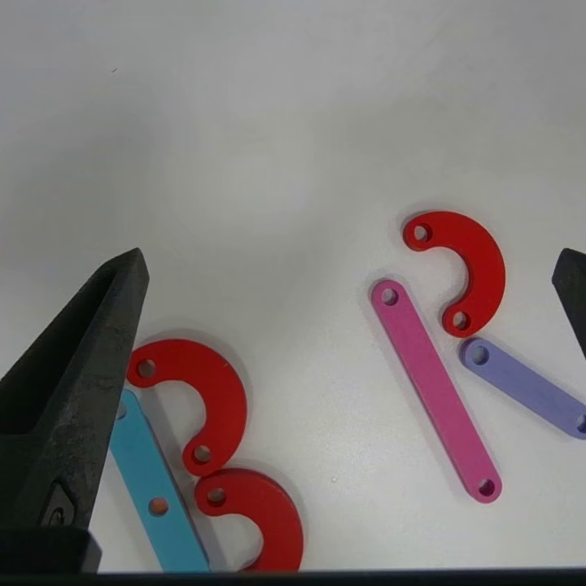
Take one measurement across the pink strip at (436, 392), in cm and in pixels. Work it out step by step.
True span ≈ 13.3 cm
Opposite edges: (380, 281), (492, 501)
Apparent span = √((492 - 380)² + (501 - 281)²) = 247 px
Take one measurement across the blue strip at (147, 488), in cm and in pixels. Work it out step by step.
True span ≈ 2.0 cm
Opposite edges: (131, 495), (171, 478)
Apparent span = √((171 - 131)² + (495 - 478)²) = 43 px
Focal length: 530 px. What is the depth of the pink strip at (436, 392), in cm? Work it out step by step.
Depth = focal length × true span / apparent span = 530 × 13.3 / 247 = 28.5 cm
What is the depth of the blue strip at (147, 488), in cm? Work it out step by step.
Depth = focal length × true span / apparent span = 530 × 2.0 / 43 = 24.7 cm
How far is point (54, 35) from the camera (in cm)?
26.4
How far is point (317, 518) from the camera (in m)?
0.271
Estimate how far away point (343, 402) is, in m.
0.274
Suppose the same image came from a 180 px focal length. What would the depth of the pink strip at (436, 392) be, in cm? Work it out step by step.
Depth = focal length × true span / apparent span = 180 × 13.3 / 247 = 9.7 cm
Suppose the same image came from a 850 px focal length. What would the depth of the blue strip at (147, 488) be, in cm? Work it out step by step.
Depth = focal length × true span / apparent span = 850 × 2.0 / 43 = 39.5 cm
